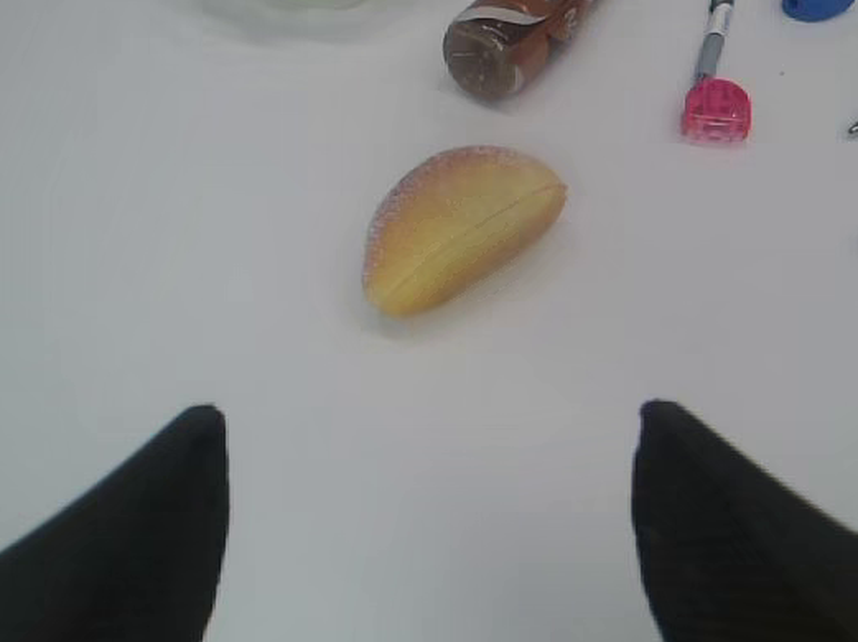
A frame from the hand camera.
(1) Should you shift left or right to be lined up with the bottle?
(1) right
(2) left
Solution: (1)
(2) How far forward until the jaws are level with the bottle?
(1) 38 cm
(2) 21 cm
(3) 11 cm
(4) 71 cm
Solution: (1)
(3) According to the camera on the gripper, do we move up or down to point at the bottle?
(1) up
(2) down
Solution: (1)
